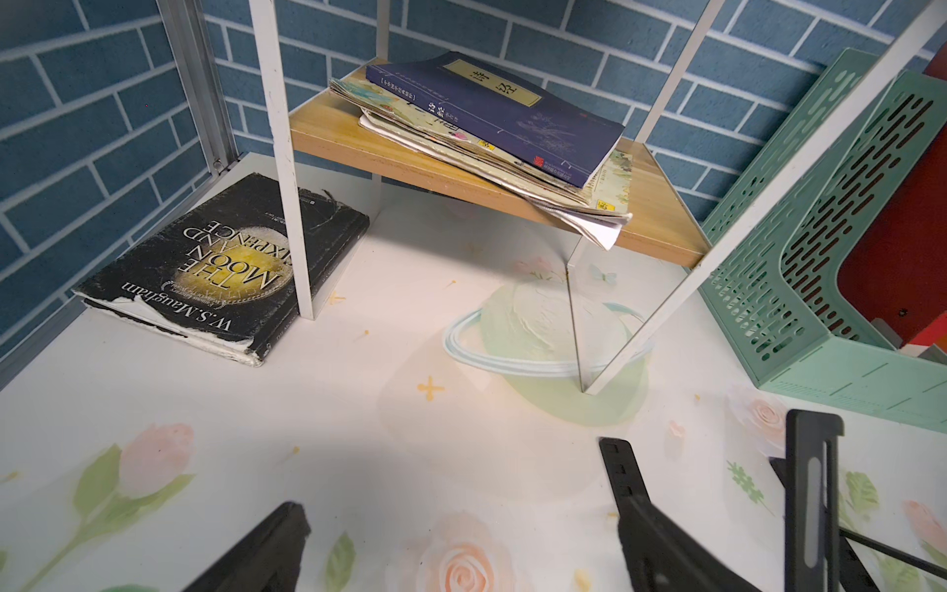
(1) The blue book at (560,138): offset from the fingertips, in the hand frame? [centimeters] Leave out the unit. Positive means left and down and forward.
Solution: (-7, -9, +21)
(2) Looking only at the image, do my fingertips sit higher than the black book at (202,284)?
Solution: no
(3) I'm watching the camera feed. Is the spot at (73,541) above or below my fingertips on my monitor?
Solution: below
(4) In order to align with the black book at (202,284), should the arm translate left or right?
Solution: left
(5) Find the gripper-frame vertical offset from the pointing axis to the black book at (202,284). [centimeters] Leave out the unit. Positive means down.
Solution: +2
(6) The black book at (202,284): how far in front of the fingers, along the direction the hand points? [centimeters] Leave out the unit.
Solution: 21
